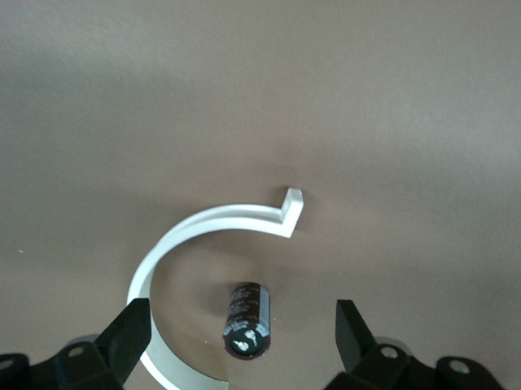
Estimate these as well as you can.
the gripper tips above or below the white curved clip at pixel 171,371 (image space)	above
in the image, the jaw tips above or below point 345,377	above
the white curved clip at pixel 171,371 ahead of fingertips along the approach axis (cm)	6.5
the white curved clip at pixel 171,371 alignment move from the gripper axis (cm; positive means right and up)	(-5.9, -7.4)
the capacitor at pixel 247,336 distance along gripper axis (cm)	2.4
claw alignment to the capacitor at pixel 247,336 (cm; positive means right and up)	(0.1, -2.4)
